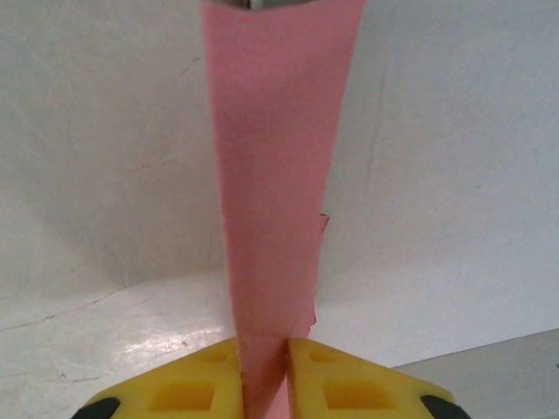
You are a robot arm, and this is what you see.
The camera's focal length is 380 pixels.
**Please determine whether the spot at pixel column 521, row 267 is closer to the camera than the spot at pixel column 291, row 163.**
no

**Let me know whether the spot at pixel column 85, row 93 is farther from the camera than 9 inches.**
no

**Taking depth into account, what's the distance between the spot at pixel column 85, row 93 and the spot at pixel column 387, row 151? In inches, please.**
~3.6 inches

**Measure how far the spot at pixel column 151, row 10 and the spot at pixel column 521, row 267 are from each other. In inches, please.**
~6.1 inches

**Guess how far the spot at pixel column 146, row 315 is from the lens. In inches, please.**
~4.5 inches

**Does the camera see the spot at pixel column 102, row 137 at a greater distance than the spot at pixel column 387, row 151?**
no

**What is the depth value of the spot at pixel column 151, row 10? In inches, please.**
~3.8 inches

